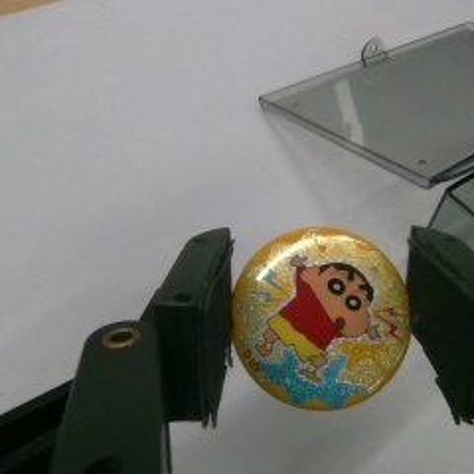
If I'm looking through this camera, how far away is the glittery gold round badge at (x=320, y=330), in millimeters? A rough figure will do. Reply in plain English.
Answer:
The glittery gold round badge at (x=320, y=330) has a depth from the camera of 91 mm.
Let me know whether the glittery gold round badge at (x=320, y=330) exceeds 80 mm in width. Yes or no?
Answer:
no
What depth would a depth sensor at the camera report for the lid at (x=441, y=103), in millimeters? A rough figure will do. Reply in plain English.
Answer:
Measured from the camera, the lid at (x=441, y=103) is 258 mm away.
